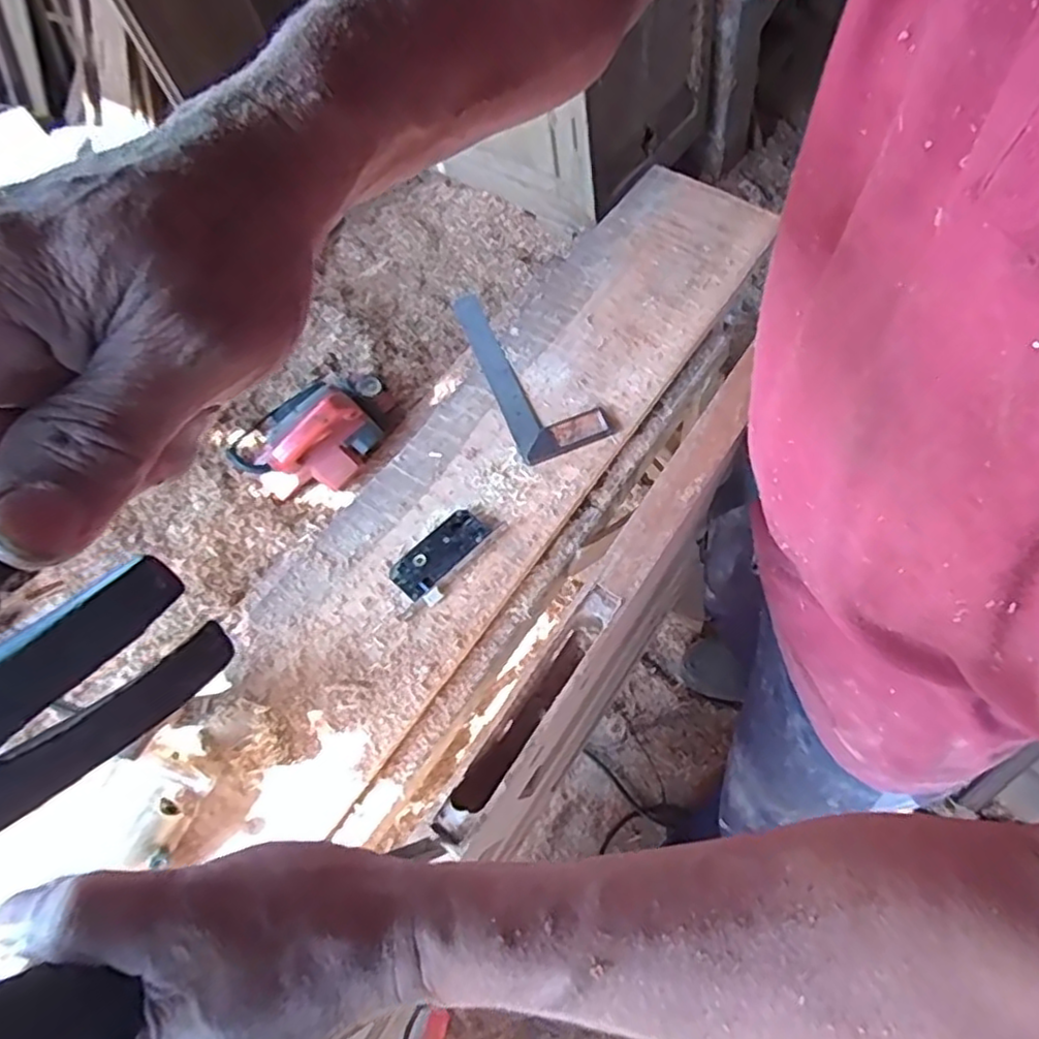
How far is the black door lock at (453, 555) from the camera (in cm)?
81.6
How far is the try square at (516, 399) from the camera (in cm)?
93.3
